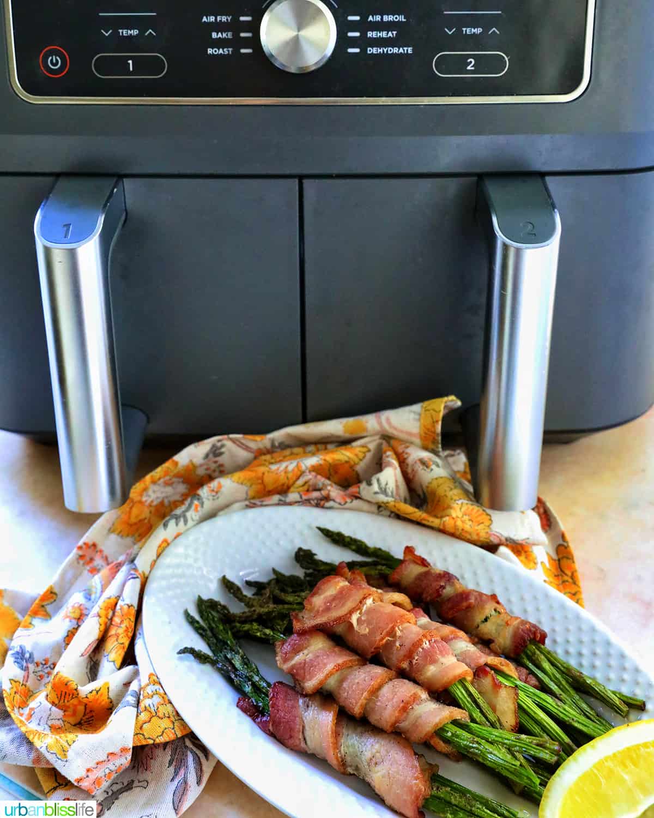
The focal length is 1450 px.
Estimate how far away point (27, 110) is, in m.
0.707
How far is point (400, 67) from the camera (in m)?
0.702
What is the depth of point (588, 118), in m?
0.705
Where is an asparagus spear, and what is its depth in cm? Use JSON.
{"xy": [553, 659], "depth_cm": 67.7}
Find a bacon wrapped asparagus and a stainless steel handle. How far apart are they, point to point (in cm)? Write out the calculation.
Bacon wrapped asparagus: at (482, 617), depth ≈ 68.9 cm
Stainless steel handle: at (516, 335), depth ≈ 70.0 cm
Difference in the image plane ≈ 13.5 cm
Depth difference = 70.0 - 68.9 = 1.1 cm
Total distance = sqrt(difference in the image plane^2 + depth difference^2) = sqrt(13.5^2 + 1.1^2) = 13.5 cm
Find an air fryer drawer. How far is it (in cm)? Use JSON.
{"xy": [392, 293], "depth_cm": 76.3}
